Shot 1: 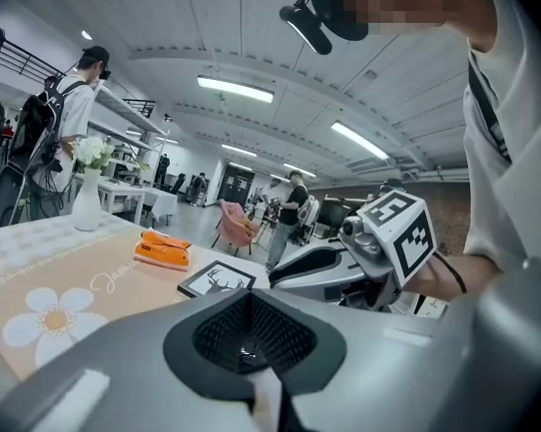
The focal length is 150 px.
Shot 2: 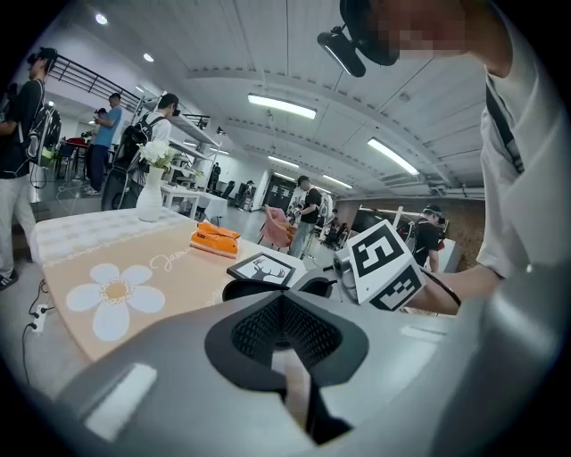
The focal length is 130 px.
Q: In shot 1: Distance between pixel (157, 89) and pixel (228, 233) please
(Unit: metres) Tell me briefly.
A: About 3.57 m.
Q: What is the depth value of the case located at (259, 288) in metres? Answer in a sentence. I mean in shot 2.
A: The camera is 0.28 m from the case located at (259, 288).
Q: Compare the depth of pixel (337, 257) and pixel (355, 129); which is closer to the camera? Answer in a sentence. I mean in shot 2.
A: Pixel (337, 257) is closest.
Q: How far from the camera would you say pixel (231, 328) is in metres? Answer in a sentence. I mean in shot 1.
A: That's 0.08 m.
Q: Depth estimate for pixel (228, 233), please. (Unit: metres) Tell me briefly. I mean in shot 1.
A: Estimated at 2.49 m.
